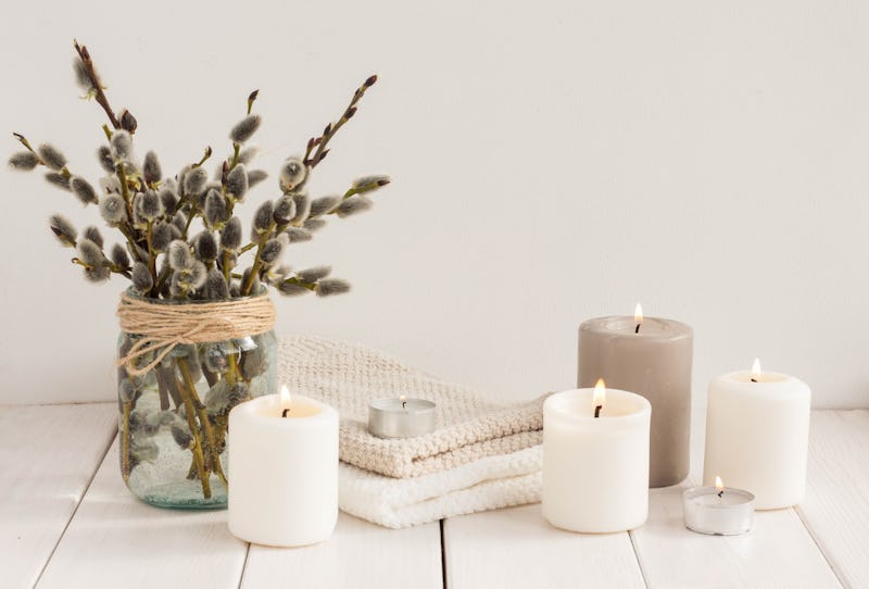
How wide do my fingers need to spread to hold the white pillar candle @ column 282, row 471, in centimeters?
approximately 6.1 centimeters
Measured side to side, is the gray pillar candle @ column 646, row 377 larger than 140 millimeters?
no
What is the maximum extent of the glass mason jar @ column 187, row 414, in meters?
approximately 0.125 meters
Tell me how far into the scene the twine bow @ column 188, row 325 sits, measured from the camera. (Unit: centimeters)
approximately 104.2 centimeters
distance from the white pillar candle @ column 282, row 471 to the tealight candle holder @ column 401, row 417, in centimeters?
approximately 11.1 centimeters
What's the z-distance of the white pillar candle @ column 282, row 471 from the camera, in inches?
approximately 40.1 inches
